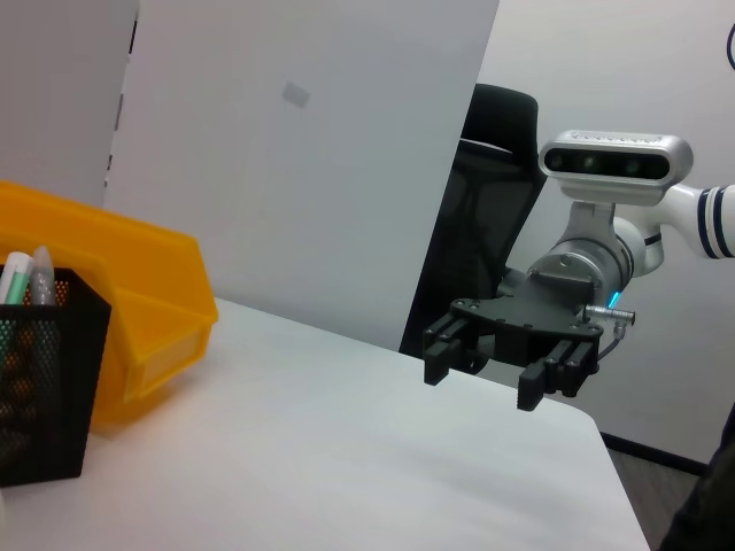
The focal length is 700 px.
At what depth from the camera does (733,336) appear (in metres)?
2.580

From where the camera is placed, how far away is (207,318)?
575 mm

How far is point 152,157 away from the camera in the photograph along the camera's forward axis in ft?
2.761

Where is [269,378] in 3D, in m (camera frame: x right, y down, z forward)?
(-0.083, 0.093, 0.648)

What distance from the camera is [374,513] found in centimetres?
46.5

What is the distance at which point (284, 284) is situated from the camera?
869 mm

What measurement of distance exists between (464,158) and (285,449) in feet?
6.268

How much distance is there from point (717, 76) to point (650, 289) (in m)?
0.767

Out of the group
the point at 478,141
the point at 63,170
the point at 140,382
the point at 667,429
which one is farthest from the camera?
the point at 667,429

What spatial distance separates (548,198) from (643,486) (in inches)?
42.96

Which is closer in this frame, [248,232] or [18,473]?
[18,473]

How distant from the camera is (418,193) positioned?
840 millimetres

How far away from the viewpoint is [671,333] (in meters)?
2.609

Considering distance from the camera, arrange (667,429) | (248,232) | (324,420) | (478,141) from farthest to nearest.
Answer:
(667,429) → (478,141) → (248,232) → (324,420)

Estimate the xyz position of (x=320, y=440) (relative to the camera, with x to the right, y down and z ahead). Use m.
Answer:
(-0.030, 0.128, 0.550)

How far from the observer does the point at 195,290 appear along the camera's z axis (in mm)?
579

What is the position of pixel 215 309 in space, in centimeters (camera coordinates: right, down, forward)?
(-12.0, 2.6, 58.3)

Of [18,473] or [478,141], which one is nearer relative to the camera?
[18,473]

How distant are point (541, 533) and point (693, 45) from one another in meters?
2.338

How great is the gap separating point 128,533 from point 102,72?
0.562 m

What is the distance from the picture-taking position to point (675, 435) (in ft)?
8.886

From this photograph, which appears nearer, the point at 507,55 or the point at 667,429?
the point at 507,55

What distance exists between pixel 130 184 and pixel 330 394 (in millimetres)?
392
